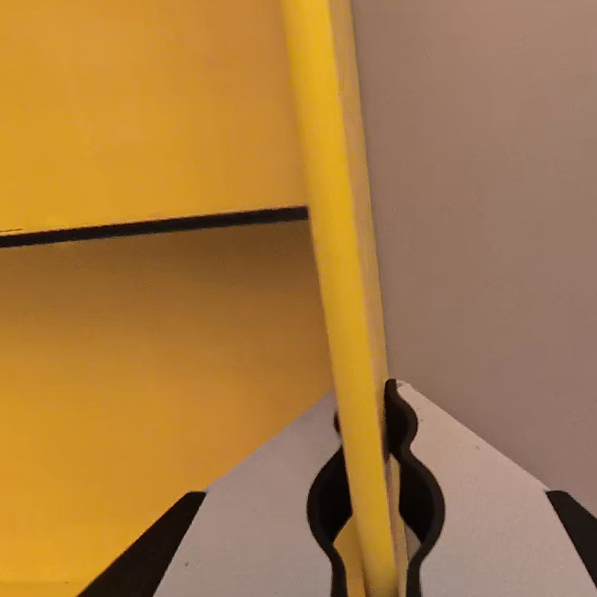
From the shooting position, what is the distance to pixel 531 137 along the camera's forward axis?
15.5cm

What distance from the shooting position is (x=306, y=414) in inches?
4.54

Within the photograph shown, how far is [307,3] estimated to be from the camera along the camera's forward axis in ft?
0.267

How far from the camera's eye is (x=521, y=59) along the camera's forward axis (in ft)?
0.503

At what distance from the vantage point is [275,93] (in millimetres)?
167

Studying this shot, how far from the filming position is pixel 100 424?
7.89 inches

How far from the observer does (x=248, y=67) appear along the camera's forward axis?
16.7 centimetres

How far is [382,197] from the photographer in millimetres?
168
